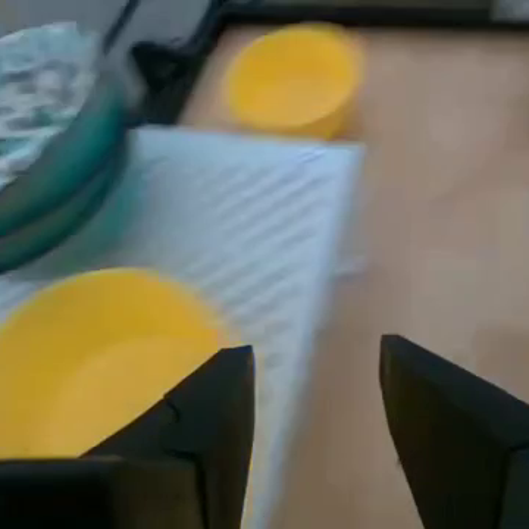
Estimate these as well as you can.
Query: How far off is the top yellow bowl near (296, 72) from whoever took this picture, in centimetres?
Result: 45.3
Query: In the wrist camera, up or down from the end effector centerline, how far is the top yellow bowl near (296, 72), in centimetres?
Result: 7.8 up
